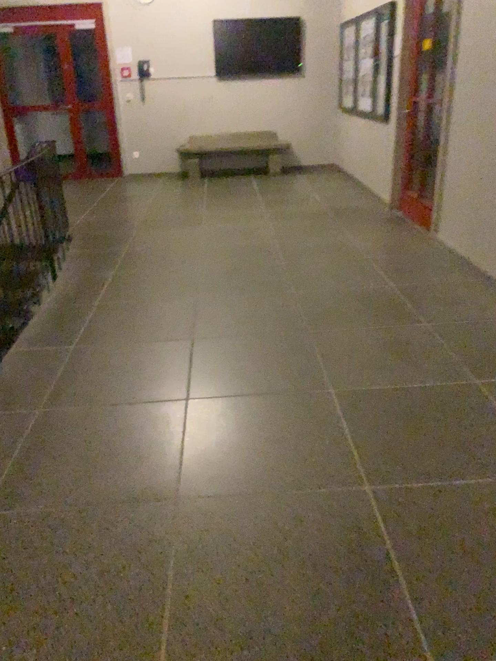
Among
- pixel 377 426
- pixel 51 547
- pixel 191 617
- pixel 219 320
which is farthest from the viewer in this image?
pixel 219 320

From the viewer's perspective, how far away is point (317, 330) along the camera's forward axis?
10.6ft

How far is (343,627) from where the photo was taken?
1.49 metres

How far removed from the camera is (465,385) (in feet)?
8.52

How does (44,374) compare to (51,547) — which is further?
(44,374)

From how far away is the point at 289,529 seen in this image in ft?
6.00

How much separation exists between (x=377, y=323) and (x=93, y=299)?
1.94 m

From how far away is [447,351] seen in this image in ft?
9.53

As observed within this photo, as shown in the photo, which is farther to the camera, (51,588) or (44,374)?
(44,374)

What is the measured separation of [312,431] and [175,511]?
0.69m

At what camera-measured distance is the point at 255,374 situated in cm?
277

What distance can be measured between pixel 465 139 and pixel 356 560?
333 centimetres

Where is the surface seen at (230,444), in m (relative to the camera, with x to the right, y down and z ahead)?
(-0.07, 0.49, 2.26)

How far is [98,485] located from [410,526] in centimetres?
112

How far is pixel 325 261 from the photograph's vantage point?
442cm

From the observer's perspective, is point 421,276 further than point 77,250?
No

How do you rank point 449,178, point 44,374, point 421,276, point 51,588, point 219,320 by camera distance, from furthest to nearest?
point 449,178
point 421,276
point 219,320
point 44,374
point 51,588

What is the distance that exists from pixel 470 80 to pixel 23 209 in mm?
3170

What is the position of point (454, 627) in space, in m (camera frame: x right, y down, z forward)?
(0.56, 0.81, 1.47)

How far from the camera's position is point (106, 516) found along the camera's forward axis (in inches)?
75.1

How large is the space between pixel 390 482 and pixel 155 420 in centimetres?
103

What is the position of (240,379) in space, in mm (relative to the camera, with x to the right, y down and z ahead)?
(-33, 279, 2729)

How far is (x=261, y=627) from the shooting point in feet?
4.92
